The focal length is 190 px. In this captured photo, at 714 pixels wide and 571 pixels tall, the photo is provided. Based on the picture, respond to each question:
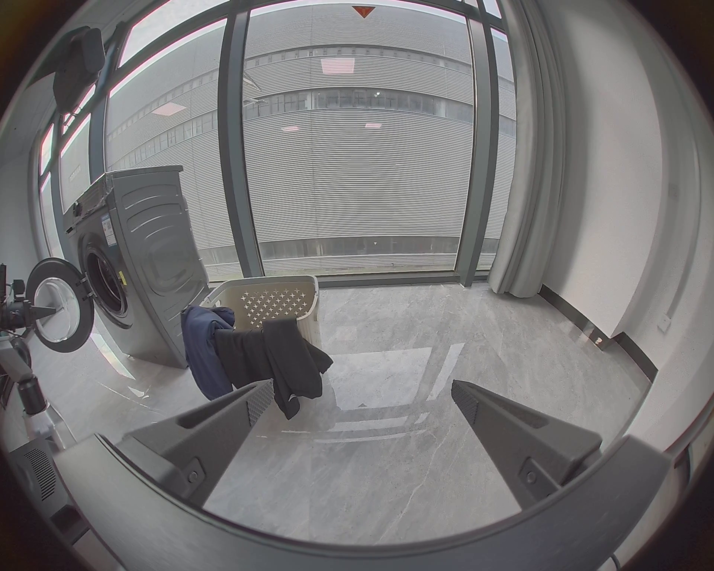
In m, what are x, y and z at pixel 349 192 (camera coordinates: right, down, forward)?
(-0.050, -0.565, 1.108)

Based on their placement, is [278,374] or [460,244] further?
[460,244]

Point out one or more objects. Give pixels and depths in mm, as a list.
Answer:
- basket (270, 302): 710 mm

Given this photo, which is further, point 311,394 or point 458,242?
point 458,242

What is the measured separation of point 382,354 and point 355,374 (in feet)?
0.507

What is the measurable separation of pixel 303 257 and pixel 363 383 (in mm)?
923

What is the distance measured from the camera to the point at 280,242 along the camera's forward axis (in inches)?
48.42

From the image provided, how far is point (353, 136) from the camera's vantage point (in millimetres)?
941

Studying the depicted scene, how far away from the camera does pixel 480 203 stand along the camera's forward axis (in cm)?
103.3

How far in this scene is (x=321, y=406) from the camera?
23.33 inches

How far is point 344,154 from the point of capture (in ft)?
3.257

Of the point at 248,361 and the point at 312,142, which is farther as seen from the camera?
the point at 312,142

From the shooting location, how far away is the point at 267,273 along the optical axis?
133.2cm

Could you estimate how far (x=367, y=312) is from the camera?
3.528 feet

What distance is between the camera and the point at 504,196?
1.075 m

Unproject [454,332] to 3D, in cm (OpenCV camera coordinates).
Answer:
(49.4, 24.4, 90.2)

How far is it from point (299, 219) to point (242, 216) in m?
0.353

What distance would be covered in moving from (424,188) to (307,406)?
4.312 feet
